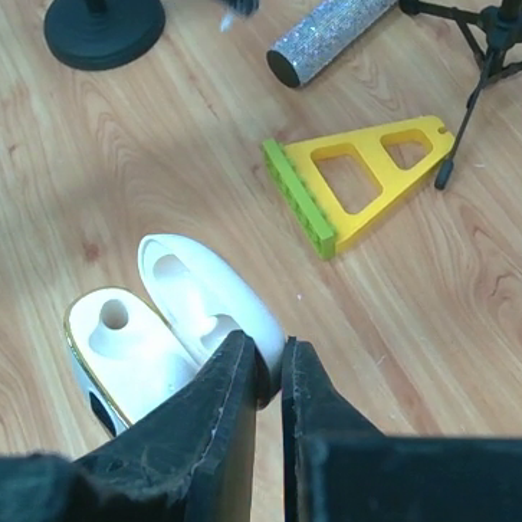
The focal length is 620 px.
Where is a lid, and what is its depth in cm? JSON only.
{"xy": [206, 301], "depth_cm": 14.9}
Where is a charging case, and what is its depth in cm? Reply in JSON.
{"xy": [143, 347], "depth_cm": 14.6}
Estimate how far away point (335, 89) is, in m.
0.517
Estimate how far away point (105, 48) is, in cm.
53.7
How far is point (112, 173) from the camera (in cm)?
49.6
